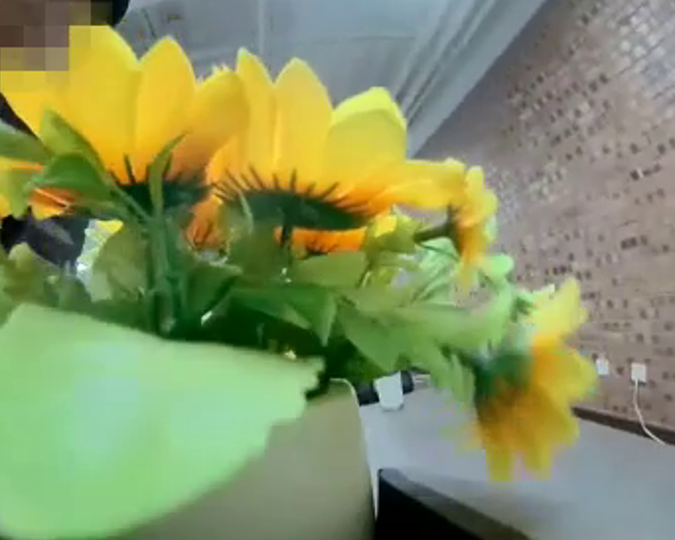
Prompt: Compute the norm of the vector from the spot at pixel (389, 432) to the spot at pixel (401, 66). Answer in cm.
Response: 292.1 cm.

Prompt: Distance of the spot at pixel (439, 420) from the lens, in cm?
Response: 74.8 cm.

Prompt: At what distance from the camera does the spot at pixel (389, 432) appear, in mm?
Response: 736 mm.

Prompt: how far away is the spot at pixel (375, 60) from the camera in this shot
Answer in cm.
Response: 239.9 cm.

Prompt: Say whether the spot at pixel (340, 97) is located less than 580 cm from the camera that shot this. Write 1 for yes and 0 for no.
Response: 1

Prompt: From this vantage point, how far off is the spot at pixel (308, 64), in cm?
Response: 219.9 cm.

